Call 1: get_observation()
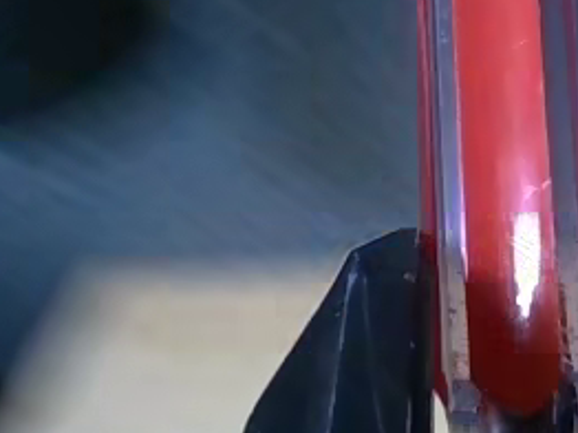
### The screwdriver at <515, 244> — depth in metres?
0.087

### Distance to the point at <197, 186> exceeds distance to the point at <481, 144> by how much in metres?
0.299

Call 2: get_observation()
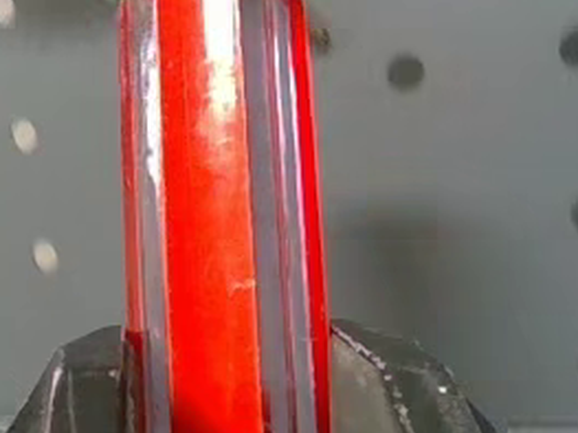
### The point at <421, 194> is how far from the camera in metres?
0.145

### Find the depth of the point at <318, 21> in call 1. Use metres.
0.288

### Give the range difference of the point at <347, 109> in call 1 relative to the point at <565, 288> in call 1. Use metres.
0.228

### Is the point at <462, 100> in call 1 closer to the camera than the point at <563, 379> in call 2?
yep

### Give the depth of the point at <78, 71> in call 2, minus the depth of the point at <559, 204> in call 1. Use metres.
0.070

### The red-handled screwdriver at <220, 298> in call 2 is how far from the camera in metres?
0.090

